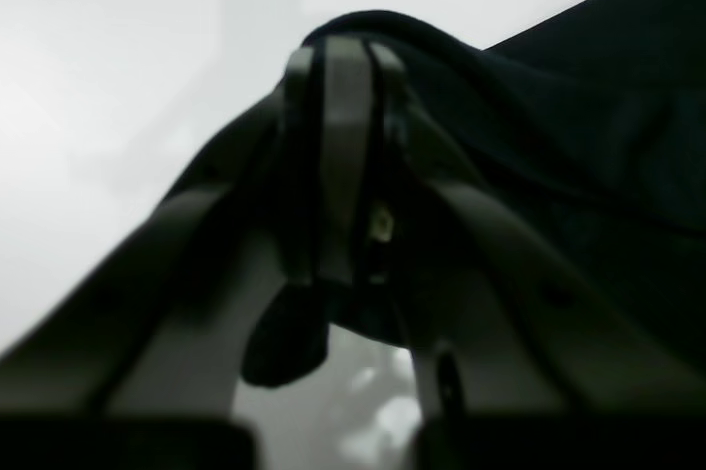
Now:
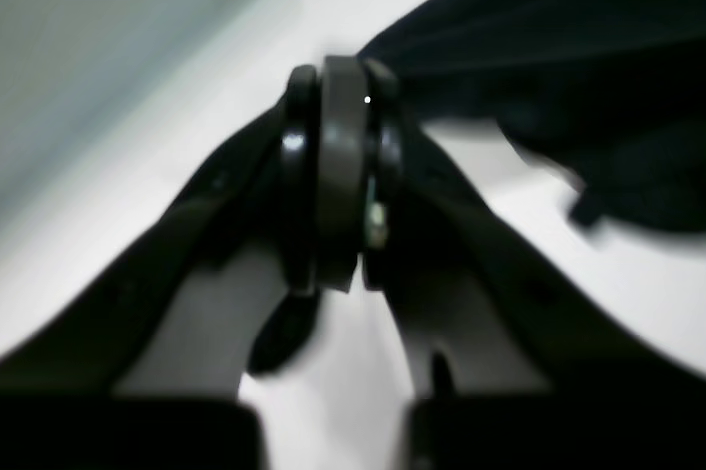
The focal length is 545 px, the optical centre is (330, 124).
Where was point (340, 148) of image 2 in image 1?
moved
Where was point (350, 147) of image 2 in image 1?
moved
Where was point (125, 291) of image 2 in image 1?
on the gripper
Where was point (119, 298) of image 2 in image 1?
on the gripper
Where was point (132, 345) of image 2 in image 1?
on the gripper
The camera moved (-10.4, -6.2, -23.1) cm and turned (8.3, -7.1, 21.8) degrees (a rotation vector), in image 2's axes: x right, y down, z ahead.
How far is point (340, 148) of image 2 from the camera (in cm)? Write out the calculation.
Same point in image 1: it moved, so can't triangulate
Estimated depth ≈ 9.4 cm
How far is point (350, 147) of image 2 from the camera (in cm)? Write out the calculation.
Same point in image 1: it moved, so can't triangulate
Estimated depth ≈ 9.4 cm
